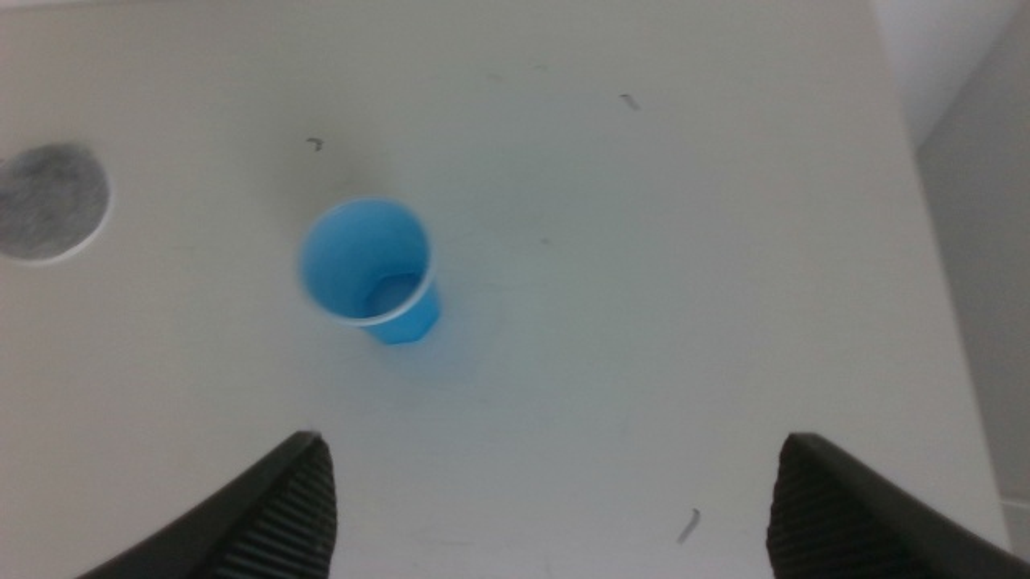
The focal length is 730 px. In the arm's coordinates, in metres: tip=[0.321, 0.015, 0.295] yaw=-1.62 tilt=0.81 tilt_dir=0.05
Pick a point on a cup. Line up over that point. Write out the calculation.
Cup: at (366, 251)
Going straight down, the gripper lands: below the picture
Gap right in the picture: about -0.114 m
Gap up in the picture: about 0.175 m
Picture right, in the arm's axes = (cos(yaw), sin(yaw)) = (cos(-1.62), sin(-1.62)) = (-0.049, -0.999)
Picture up, in the arm's axes = (-sin(yaw), cos(yaw)) = (0.999, -0.049)
Move = gap right * picture right + gap up * picture up = -0.114 * (-0.049, -0.999) + 0.175 * (0.999, -0.049) = (0.180, 0.105) m
Target = tip + move = (0.321, 0.015) + (0.180, 0.105) = (0.501, 0.120) m
Distance to move = sqrt(0.180^2 + 0.105^2) = 0.208 m
Lined up already (within 0.02 m)? 0.208 >= 0.02, so no
